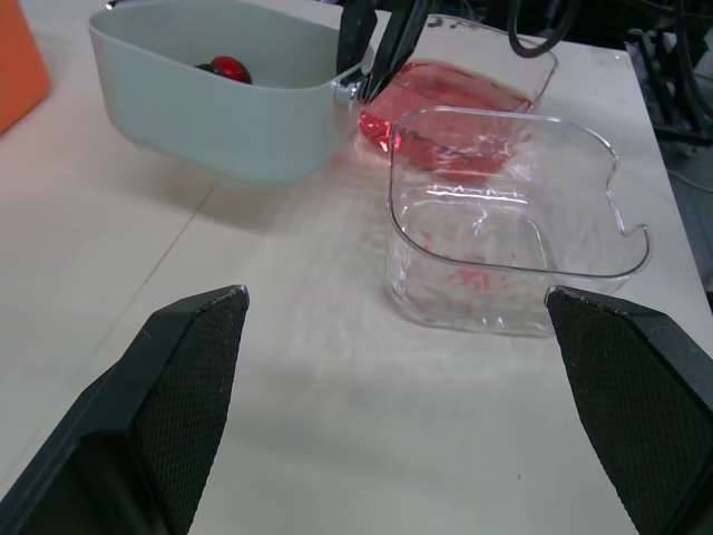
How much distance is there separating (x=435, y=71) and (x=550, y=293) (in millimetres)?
406

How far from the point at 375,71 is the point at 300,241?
130 millimetres

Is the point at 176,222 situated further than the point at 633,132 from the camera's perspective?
No

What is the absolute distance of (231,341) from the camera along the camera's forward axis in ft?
0.296

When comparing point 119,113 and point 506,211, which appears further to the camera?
point 506,211

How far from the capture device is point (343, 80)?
25.0 centimetres

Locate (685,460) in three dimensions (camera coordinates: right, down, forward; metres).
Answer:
(0.045, 0.027, 0.060)

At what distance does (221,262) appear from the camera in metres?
0.312

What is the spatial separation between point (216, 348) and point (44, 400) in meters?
0.226

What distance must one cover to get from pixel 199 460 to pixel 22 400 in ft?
0.773

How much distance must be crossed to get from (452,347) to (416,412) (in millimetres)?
51

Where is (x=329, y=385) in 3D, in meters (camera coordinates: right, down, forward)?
(-0.018, 0.069, 0.257)

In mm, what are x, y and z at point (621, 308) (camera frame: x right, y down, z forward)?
(44, 7, 74)

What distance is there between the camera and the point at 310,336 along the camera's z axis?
0.278m

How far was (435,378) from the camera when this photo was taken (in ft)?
0.865

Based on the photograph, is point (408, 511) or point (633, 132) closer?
point (408, 511)

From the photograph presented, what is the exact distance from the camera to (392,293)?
303 millimetres

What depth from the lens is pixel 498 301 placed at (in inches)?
11.90

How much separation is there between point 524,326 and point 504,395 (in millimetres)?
51

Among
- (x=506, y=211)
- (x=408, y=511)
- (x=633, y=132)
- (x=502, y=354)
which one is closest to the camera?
(x=408, y=511)

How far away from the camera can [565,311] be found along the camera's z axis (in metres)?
0.094

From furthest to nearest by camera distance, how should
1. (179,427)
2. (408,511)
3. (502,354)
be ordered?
(502,354) > (408,511) > (179,427)

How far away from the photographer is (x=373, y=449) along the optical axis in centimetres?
23.4
